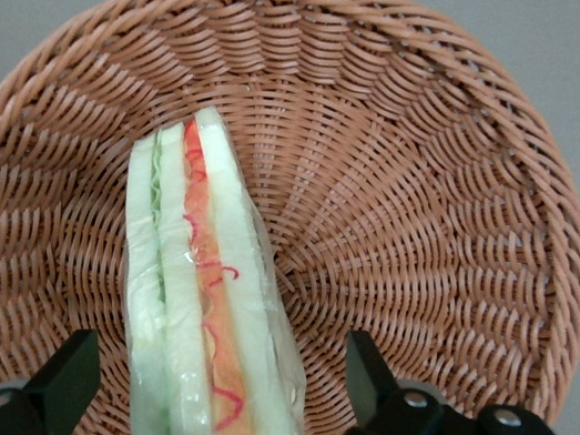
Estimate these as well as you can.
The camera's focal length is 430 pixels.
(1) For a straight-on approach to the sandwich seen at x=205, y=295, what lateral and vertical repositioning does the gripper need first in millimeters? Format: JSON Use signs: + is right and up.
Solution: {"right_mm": -6, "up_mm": 22}
